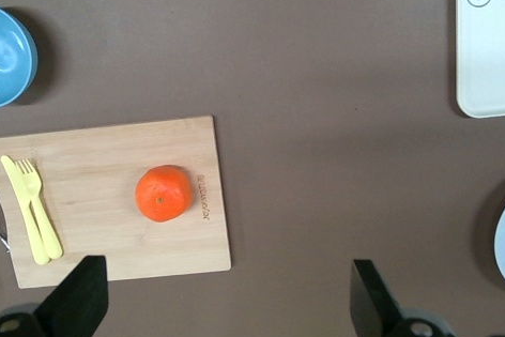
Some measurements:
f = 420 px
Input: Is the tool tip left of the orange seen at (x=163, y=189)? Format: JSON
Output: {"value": false}
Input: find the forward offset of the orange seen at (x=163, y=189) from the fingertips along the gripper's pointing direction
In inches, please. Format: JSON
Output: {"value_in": 14.7}
